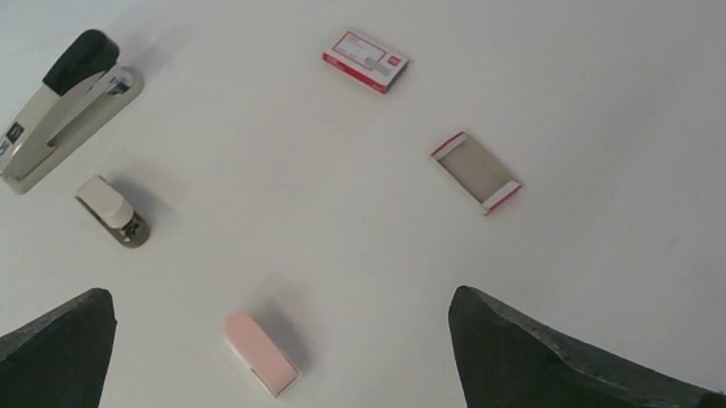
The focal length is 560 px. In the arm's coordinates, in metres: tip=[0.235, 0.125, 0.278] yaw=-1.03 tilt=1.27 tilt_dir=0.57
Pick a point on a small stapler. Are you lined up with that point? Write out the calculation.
Small stapler: pixel (89, 87)
Spot straight below the gripper: (315, 400)
Gap right in the image ≈ -0.183 m
Gap up in the image ≈ 0.249 m
Image right, in the arm's axes = (cos(yaw), sin(yaw)) = (cos(-1.03), sin(-1.03)) = (0.515, -0.857)
Image up, in the arm's axes = (-sin(yaw), cos(yaw)) = (0.857, 0.515)
Move = gap right × image right + gap up × image up = -0.183 × (0.515, -0.857) + 0.249 × (0.857, 0.515) = (0.119, 0.285) m
New position = tip + move = (0.235, 0.125) + (0.119, 0.285) = (0.354, 0.410) m
Length of the move = √(0.119² + 0.285²) = 0.309 m
Lined up (within 0.02 m)? 0.309 ≥ 0.02, so no
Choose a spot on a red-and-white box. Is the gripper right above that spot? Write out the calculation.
Red-and-white box: pixel (357, 55)
Spot straight below the gripper: (315, 400)
Gap right in the image ≈ 0.044 m
Gap up in the image ≈ 0.298 m
Image right, in the arm's axes = (cos(yaw), sin(yaw)) = (cos(-1.03), sin(-1.03)) = (0.515, -0.857)
Image up, in the arm's axes = (-sin(yaw), cos(yaw)) = (0.857, 0.515)
Move = gap right × image right + gap up × image up = 0.044 × (0.515, -0.857) + 0.298 × (0.857, 0.515) = (0.278, 0.116) m
New position = tip + move = (0.235, 0.125) + (0.278, 0.116) = (0.513, 0.241) m
Length of the move = √(0.278² + 0.116²) = 0.301 m
Lined up (within 0.02 m)? 0.301 ≥ 0.02, so no
